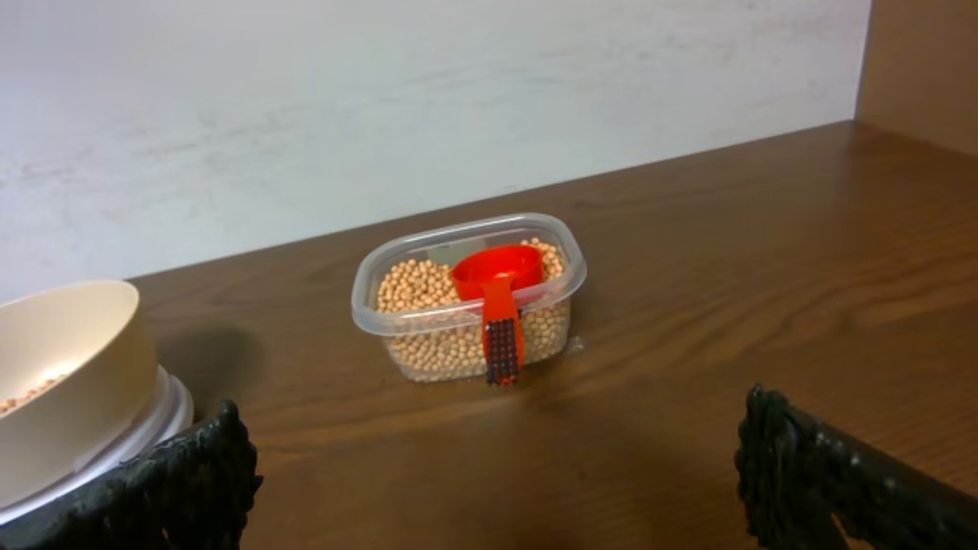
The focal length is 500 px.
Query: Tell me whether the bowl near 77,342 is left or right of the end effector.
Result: Left.
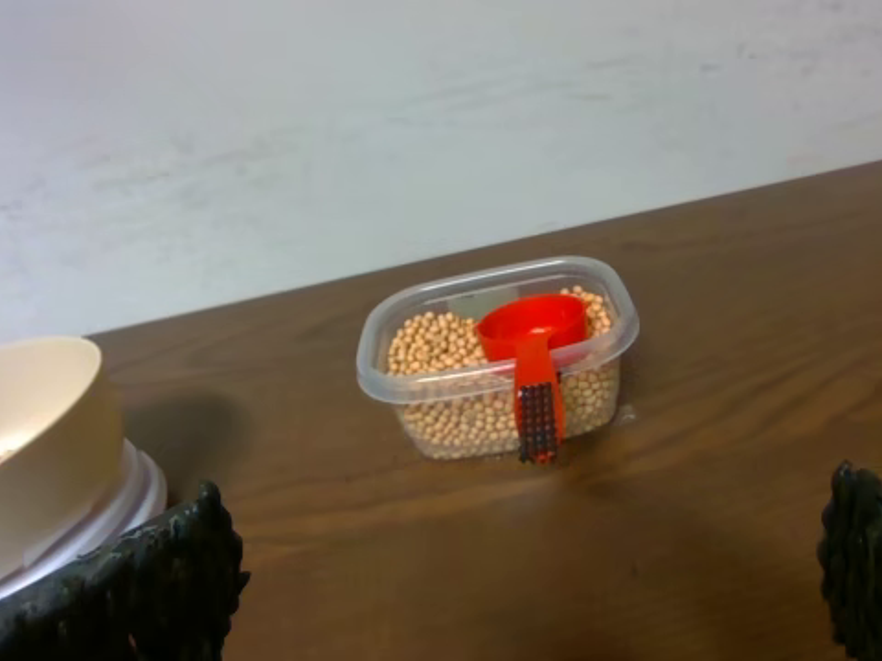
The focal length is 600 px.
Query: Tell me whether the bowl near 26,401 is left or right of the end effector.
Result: Left.
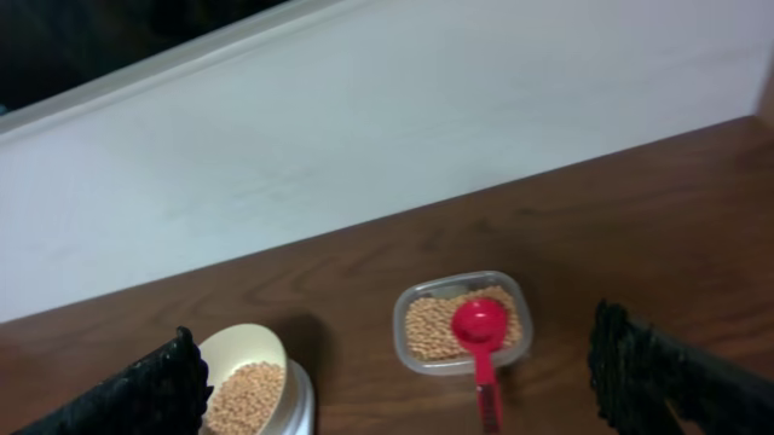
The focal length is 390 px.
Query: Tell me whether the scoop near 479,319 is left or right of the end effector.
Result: Right.
